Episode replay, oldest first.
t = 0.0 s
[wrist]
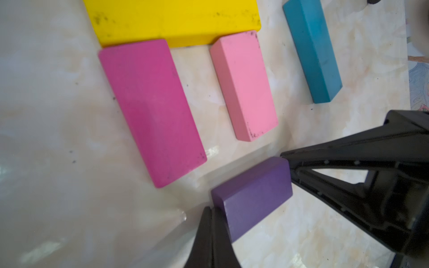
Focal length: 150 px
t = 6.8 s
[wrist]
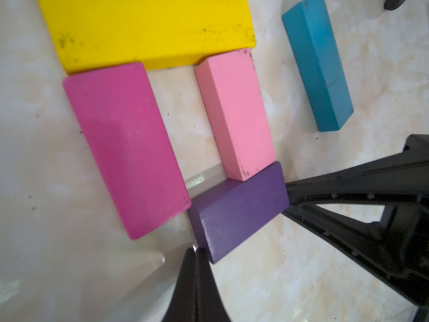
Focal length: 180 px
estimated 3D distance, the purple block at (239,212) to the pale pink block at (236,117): 4.5 cm
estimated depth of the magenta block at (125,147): 6.3 cm
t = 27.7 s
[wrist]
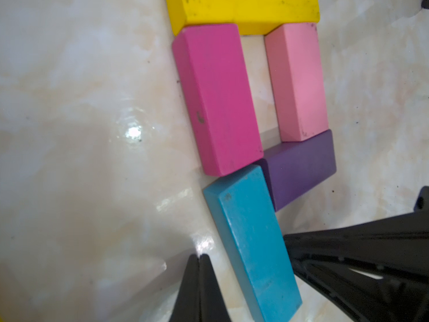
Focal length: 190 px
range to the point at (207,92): 8.0 cm
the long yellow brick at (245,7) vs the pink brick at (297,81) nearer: the long yellow brick
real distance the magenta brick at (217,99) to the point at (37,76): 6.6 cm
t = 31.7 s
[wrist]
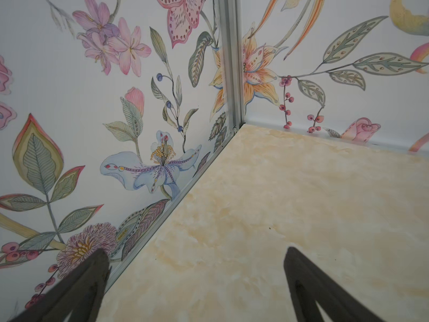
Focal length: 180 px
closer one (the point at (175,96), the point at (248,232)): the point at (248,232)
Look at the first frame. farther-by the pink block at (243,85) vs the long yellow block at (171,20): 2.1 cm
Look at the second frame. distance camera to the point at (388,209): 10.6 cm
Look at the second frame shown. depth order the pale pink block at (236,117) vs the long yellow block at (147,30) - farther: the pale pink block
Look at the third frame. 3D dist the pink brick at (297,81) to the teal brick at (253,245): 8.5 cm
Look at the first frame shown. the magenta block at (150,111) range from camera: 6.6 cm
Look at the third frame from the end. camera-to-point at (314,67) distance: 13.3 cm
